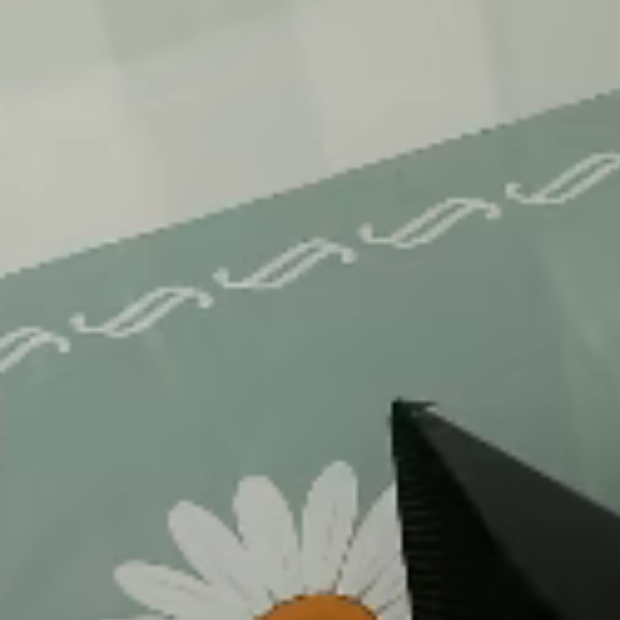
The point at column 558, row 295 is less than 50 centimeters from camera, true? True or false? True
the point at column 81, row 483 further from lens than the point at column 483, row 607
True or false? True
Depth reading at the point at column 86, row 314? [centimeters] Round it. 27
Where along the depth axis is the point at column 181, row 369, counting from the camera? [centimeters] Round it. 28
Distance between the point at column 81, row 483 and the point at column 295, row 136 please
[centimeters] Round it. 10
